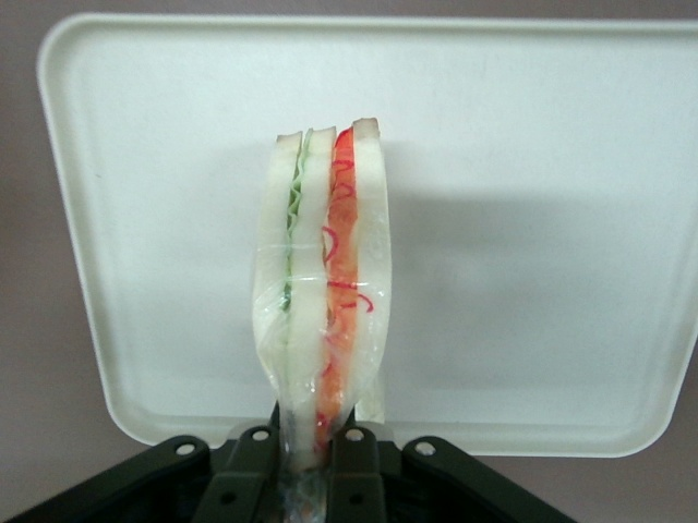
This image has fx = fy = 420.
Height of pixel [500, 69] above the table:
0.0 cm
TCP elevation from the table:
10.9 cm
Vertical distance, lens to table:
24.6 cm
